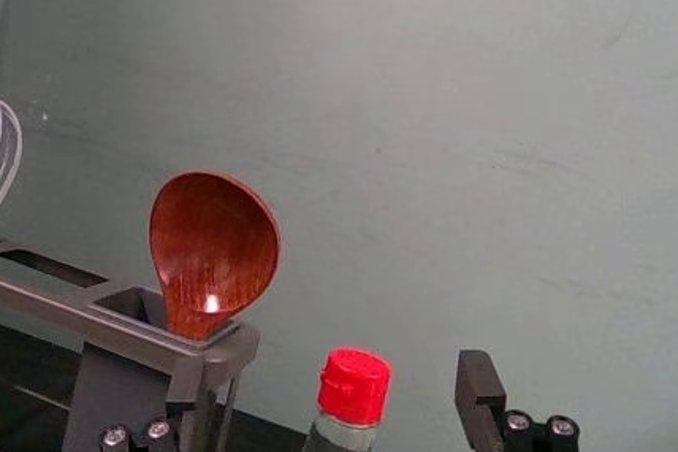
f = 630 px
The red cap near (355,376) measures 2.7 cm across.
